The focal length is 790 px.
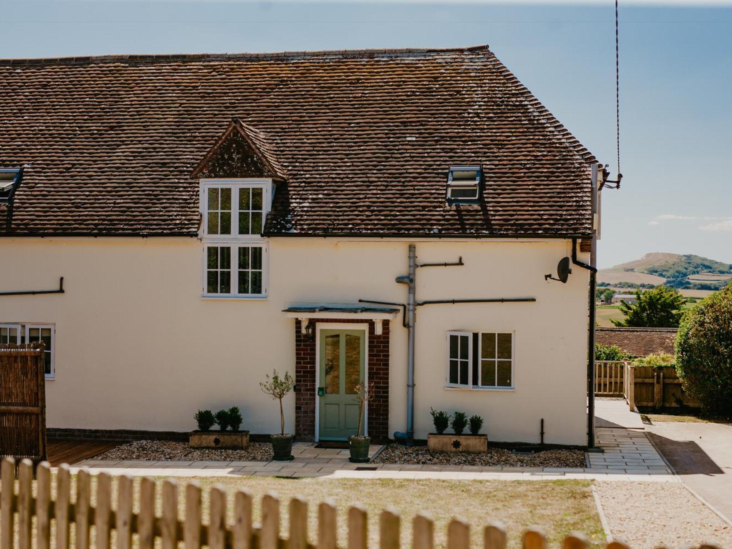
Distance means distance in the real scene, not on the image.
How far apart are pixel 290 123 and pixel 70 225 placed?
18.7 feet

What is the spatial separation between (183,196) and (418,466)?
8031 mm

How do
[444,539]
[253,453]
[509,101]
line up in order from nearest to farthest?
[444,539] < [253,453] < [509,101]

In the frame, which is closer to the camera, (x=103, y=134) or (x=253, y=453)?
(x=253, y=453)

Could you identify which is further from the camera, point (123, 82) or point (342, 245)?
point (123, 82)

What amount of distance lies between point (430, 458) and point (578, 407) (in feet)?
10.7

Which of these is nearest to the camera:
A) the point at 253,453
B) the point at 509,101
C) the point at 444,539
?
the point at 444,539

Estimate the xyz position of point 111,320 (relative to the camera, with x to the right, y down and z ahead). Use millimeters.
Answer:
(-5682, 1028, 17726)

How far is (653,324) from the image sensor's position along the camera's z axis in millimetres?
51396

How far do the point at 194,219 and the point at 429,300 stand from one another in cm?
542

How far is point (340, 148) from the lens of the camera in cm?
1872

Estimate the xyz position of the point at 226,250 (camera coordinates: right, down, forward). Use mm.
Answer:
(-3079, -536, 17528)

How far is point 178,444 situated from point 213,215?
198 inches

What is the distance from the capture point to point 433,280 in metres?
16.8

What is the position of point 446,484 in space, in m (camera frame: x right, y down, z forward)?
(1.27, 3.32, 12.52)

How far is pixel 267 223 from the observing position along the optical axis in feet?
56.6

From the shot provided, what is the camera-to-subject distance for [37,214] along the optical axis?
18061 millimetres

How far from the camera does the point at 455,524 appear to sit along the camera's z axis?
4685 millimetres

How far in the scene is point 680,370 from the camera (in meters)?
23.9

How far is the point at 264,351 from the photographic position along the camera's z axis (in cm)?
1724

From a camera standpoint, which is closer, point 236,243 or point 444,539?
point 444,539

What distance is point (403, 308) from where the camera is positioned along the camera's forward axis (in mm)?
16825

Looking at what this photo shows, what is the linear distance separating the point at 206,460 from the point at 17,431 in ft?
12.2
